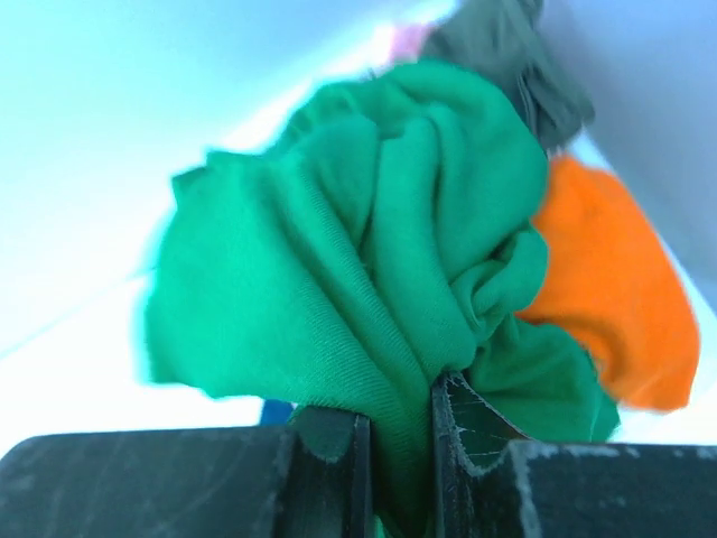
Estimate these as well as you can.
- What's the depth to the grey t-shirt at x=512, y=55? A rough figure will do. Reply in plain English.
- Somewhere near 33 centimetres.
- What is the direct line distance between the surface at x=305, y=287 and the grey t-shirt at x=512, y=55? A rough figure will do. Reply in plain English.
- Straight line: 29 centimetres.
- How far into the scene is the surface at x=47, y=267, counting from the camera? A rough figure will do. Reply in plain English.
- I'd estimate 52 centimetres.
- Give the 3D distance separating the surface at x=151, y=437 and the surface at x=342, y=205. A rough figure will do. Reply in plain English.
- Close to 10 centimetres.
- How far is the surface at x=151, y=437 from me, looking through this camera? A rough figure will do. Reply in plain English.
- 4 centimetres.
